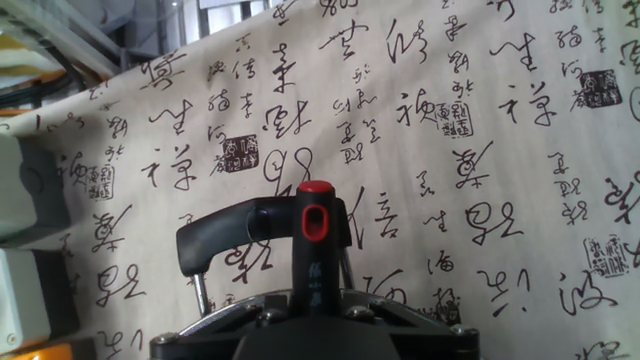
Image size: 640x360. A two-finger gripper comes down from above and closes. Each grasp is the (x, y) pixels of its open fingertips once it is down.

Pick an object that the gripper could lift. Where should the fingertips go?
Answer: [[216, 198], [257, 264]]

